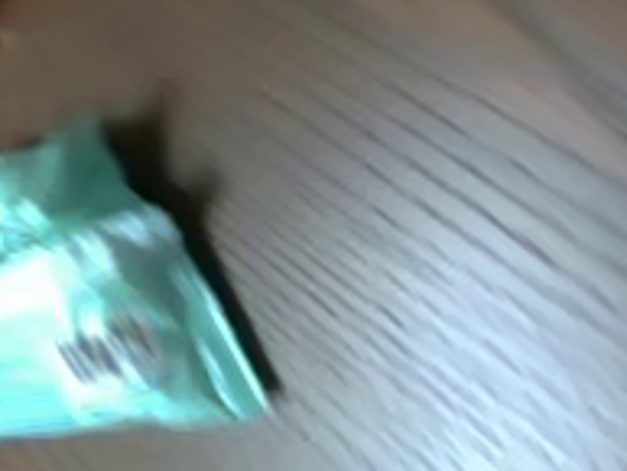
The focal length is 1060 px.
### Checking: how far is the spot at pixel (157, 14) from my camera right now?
approx. 9.5 inches

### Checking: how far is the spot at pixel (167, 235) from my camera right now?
approx. 9.5 inches

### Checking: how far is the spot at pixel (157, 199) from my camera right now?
approx. 10.0 inches

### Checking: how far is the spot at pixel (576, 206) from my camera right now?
approx. 7.9 inches

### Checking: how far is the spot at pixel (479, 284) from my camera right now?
approx. 8.4 inches

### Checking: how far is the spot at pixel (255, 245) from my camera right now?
approx. 9.5 inches

